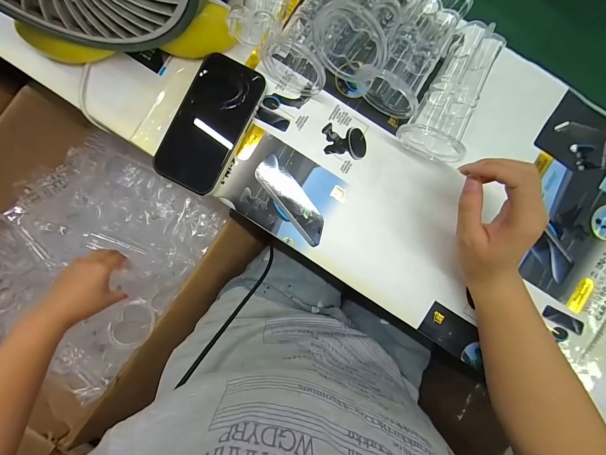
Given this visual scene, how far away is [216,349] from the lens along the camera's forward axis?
0.359m

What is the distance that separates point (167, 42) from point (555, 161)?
466 millimetres

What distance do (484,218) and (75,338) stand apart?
0.740m

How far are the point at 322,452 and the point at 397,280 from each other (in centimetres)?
18.7

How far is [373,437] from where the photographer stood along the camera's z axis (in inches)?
9.13

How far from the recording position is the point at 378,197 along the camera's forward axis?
329 millimetres

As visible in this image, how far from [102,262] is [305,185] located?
0.342 metres

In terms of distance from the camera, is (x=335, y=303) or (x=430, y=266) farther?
(x=335, y=303)

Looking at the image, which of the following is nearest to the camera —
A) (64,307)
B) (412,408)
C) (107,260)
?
(412,408)

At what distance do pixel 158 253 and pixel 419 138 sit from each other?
505 millimetres

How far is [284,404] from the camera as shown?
0.229m

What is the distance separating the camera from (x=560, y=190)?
33.4cm

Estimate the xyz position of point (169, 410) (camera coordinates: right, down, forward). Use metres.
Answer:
(-0.119, 0.163, 0.251)

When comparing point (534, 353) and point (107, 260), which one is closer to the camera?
point (534, 353)

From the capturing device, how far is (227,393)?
0.810ft

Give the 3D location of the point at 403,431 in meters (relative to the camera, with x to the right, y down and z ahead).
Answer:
(0.092, 0.186, 0.257)

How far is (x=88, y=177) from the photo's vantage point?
1.824 ft

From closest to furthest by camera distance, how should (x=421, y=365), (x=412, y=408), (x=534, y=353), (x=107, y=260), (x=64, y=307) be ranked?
(x=534, y=353) < (x=412, y=408) < (x=64, y=307) < (x=107, y=260) < (x=421, y=365)

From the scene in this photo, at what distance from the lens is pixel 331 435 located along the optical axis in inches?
8.70

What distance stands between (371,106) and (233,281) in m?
0.347

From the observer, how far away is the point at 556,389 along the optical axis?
274 millimetres

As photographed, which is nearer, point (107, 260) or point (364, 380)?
point (364, 380)

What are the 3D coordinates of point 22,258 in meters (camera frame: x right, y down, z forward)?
(-0.552, 0.061, 0.552)
